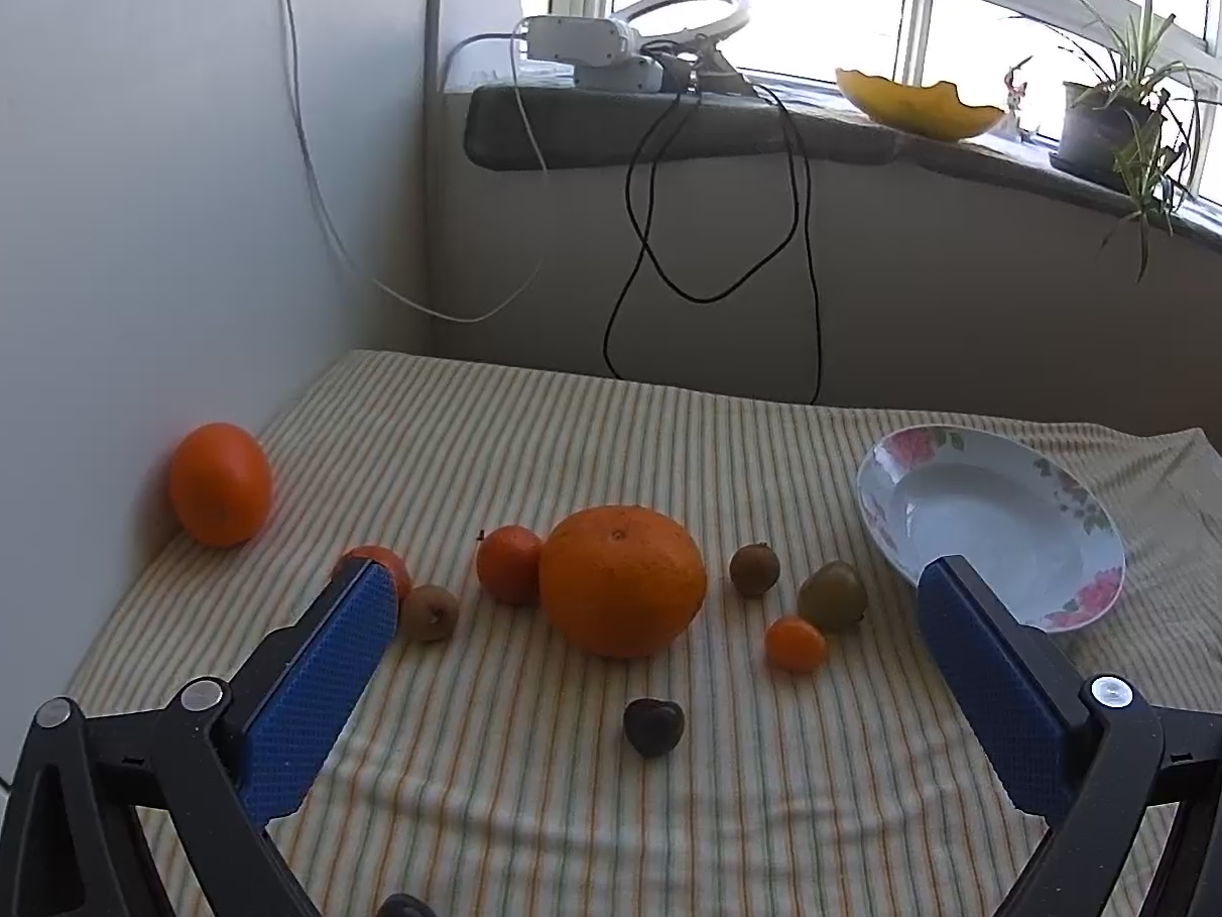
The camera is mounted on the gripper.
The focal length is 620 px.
Input: Jaw opening for the medium orange near <622, 577> (cm)? Answer in JSON.
Output: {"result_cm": 7.1}
Input: Depth to the dark fruit near <656, 723>, please. Report lengths in cm. Answer in JSON.
Output: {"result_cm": 21.0}
Input: Who's farther from the camera here, the medium orange near <622, 577> or the floral plate? Answer in JSON.
Output: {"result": "floral plate"}
